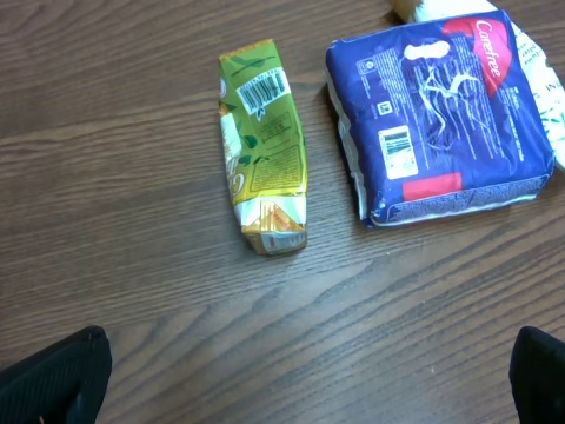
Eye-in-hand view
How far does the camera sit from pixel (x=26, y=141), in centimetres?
30.0 centimetres, roughly.
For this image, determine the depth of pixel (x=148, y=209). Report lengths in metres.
Estimated at 0.283 metres.
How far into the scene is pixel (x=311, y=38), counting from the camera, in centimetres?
About 32.8 centimetres from the camera.
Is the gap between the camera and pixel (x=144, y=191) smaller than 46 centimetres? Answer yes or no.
Yes
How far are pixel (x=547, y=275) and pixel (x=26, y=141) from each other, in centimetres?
It comes to 40.3 centimetres.
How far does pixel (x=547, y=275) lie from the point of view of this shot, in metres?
I'd say 0.268 metres.
